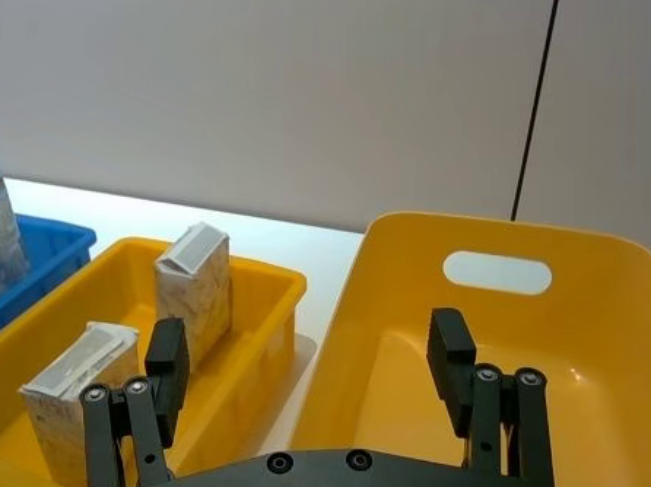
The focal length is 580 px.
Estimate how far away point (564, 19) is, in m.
0.490
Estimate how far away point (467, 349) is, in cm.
16.4
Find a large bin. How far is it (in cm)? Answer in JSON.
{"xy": [577, 362], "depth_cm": 45.4}
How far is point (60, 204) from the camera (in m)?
0.727
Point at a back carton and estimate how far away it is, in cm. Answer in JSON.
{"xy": [191, 285], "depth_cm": 40.5}
